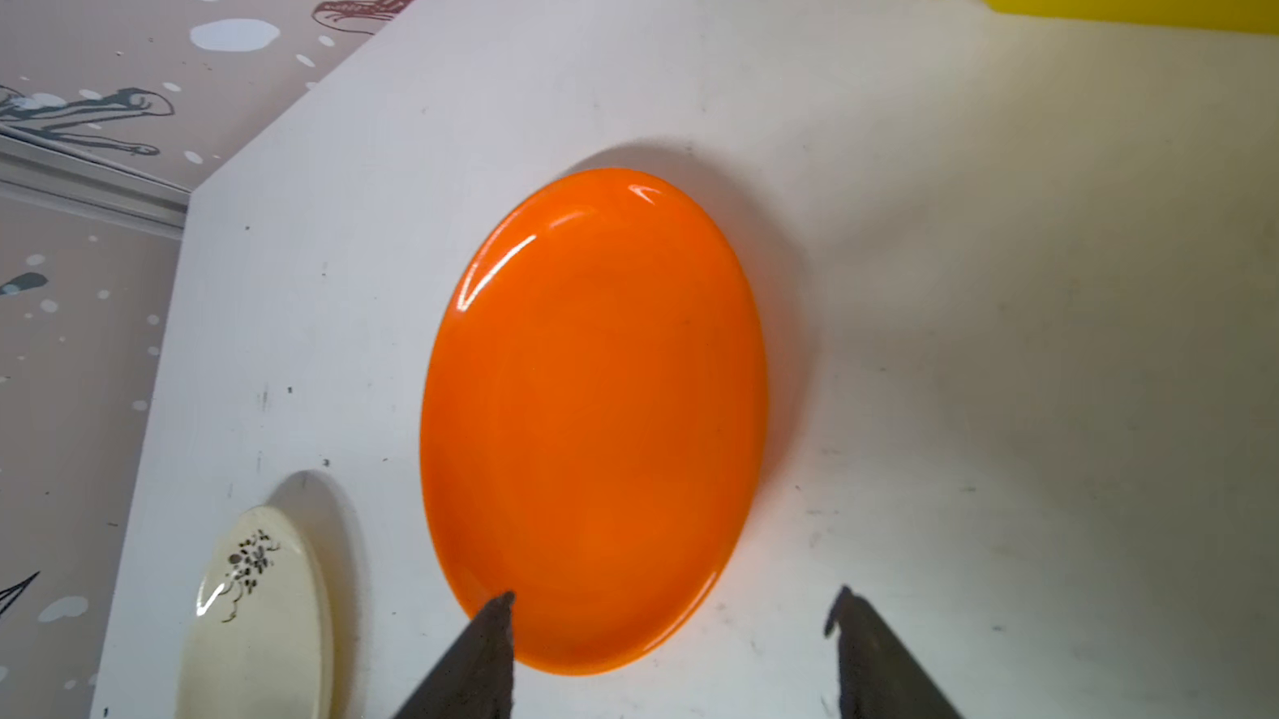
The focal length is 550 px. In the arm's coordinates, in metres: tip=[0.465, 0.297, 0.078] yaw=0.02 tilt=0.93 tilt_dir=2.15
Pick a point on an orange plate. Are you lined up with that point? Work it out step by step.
Orange plate: at (594, 389)
Going straight down, the gripper lands at: (813, 579)
Gap right in the image ≈ -0.073 m
Gap up in the image ≈ 0.051 m
Image right, in the arm's axes = (cos(yaw), sin(yaw)) = (cos(0.02), sin(0.02)) = (1.000, 0.020)
Image up, in the arm's axes = (-sin(yaw), cos(yaw)) = (-0.020, 1.000)
Move = gap right × image right + gap up × image up = -0.073 × (1.000, 0.020) + 0.051 × (-0.020, 1.000) = (-0.074, 0.050) m
Goal = tip + move = (0.465, 0.297) + (-0.074, 0.050) = (0.391, 0.347) m
Length of the move = √((-0.074)² + 0.050²) = 0.089 m
Lined up (within 0.02 m)? 0.089 ≥ 0.02, so no
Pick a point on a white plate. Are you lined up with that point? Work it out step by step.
White plate: at (254, 693)
Going straight down, the gripper lands at: (813, 579)
Gap right in the image ≈ -0.308 m
Gap up in the image ≈ -0.079 m
Image right, in the arm's axes = (cos(yaw), sin(yaw)) = (cos(0.02), sin(0.02)) = (1.000, 0.020)
Image up, in the arm's axes = (-sin(yaw), cos(yaw)) = (-0.020, 1.000)
Move = gap right × image right + gap up × image up = -0.308 × (1.000, 0.020) + (-0.079) × (-0.020, 1.000) = (-0.306, -0.085) m
Goal = tip + move = (0.465, 0.297) + (-0.306, -0.085) = (0.159, 0.212) m
Length of the move = √((-0.306)² + (-0.085)²) = 0.318 m
Lined up (within 0.02 m)? 0.318 ≥ 0.02, so no
